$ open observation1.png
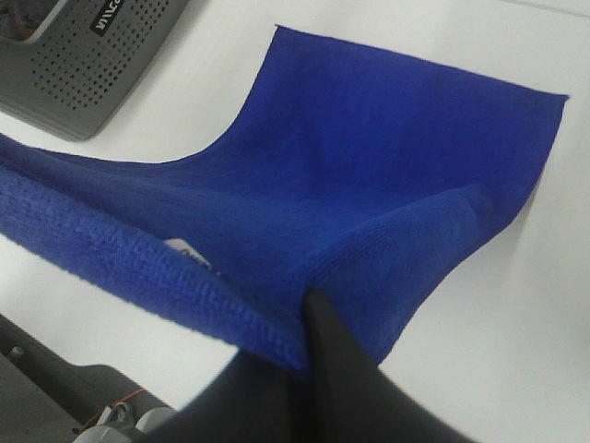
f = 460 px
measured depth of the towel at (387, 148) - 0.482 metres.
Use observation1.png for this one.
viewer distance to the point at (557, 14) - 0.483 metres.
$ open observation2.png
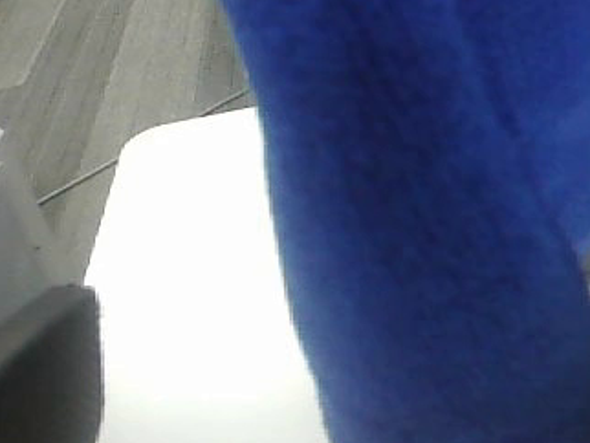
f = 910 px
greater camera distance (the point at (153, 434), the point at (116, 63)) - The point at (116, 63).
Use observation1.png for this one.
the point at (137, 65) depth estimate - 0.610 metres.
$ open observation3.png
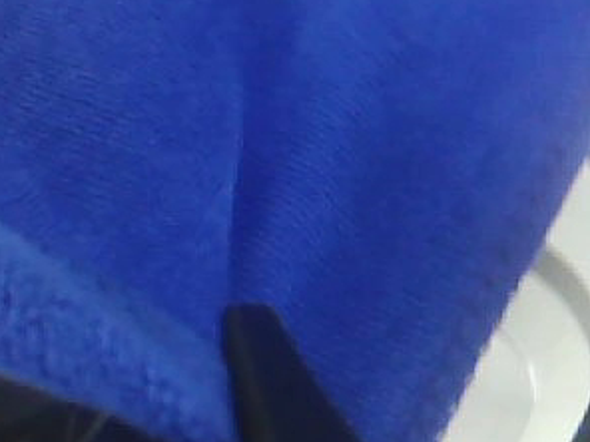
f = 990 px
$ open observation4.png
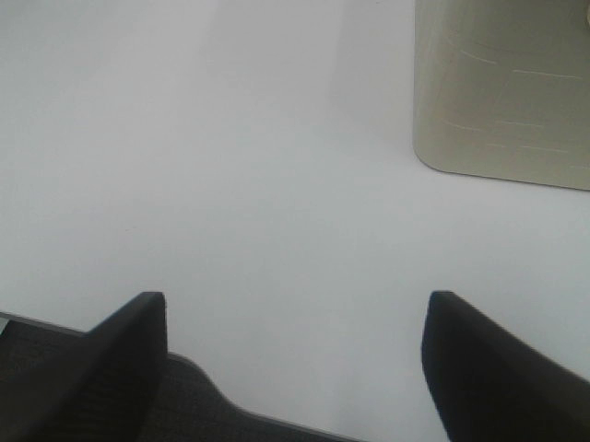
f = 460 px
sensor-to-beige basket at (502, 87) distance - 0.327 metres.
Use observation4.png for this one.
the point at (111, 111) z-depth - 0.459 metres.
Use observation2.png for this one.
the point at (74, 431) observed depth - 0.116 metres.
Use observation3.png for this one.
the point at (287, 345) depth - 0.109 metres.
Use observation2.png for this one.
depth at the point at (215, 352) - 0.497 metres.
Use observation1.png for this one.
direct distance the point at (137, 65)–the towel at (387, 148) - 0.351 metres.
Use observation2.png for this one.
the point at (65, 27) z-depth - 2.684 metres.
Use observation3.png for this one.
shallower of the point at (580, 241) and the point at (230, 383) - The point at (230, 383).
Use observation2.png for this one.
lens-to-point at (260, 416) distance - 0.455 metres.
